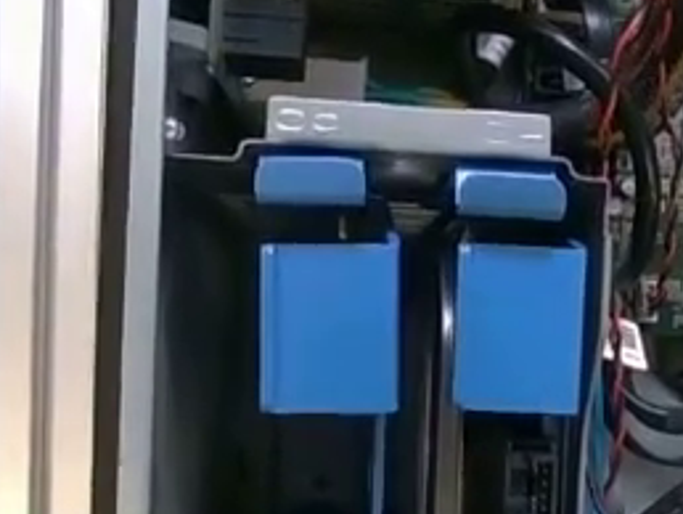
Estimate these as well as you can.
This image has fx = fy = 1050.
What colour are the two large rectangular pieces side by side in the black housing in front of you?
Bright blue
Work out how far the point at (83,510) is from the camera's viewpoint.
0.306 meters.
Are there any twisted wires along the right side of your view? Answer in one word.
Yes
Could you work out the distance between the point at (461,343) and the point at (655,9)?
0.113 meters.
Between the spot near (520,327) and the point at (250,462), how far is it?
0.151 meters.
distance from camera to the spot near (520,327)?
0.162 meters.
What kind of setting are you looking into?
It is the inside of an electronic device, such as an open computer case, with wiring and circuitry around a black bay.
